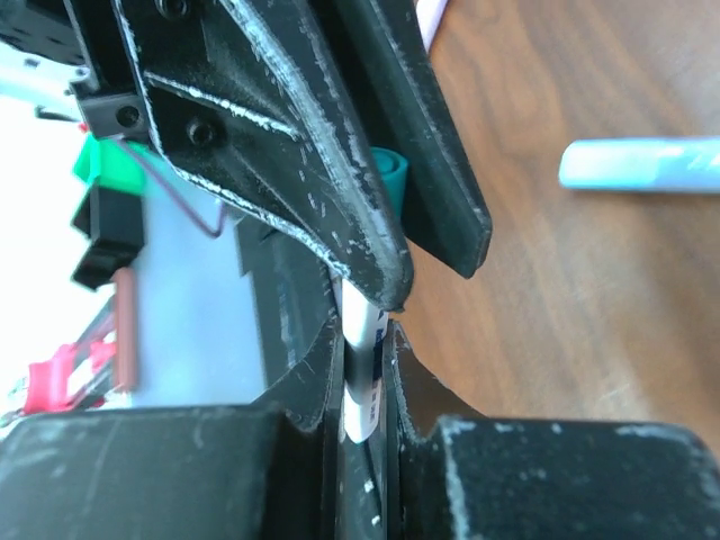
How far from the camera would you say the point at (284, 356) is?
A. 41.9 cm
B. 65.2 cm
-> A.
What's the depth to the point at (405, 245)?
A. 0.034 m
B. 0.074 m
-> B.
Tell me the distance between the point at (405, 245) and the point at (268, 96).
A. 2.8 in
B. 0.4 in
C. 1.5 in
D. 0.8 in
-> C.
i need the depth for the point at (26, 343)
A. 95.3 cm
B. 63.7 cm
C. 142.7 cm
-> A.
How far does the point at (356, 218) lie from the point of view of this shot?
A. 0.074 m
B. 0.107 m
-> A.
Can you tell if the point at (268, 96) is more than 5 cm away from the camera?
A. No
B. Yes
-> B.
